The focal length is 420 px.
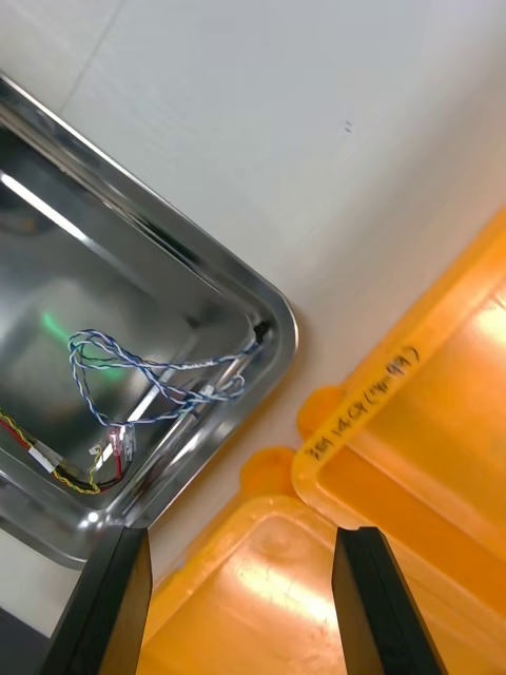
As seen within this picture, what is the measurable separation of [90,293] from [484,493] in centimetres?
30.5

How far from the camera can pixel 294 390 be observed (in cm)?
28.3

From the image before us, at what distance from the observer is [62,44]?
0.236m

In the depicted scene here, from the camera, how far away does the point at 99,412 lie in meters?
0.298

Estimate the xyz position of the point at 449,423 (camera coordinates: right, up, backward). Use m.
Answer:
(0.139, -0.058, -0.279)

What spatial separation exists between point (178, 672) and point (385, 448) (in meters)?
0.276

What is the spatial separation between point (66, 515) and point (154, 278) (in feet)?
0.641

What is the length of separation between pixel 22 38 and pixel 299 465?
0.941ft

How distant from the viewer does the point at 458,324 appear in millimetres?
195

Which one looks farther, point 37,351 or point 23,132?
point 37,351

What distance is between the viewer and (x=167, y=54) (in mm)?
233

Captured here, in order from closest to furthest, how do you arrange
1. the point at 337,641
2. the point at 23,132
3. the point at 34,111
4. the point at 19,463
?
1. the point at 34,111
2. the point at 23,132
3. the point at 19,463
4. the point at 337,641

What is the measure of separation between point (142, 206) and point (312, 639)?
35.8 cm

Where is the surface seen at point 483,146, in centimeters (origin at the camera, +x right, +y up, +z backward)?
(13.6, 10.9, -23.4)

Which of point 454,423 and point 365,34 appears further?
point 454,423

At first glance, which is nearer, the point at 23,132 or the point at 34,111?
the point at 34,111

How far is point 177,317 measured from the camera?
0.901 ft

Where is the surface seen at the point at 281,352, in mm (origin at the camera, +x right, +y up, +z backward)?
(22, -9, -245)

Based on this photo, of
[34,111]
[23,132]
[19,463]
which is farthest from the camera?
[19,463]

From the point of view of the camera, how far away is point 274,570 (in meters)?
0.323

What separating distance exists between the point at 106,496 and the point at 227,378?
13.7 cm

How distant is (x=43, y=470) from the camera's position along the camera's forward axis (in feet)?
1.028

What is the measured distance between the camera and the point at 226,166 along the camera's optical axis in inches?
9.73
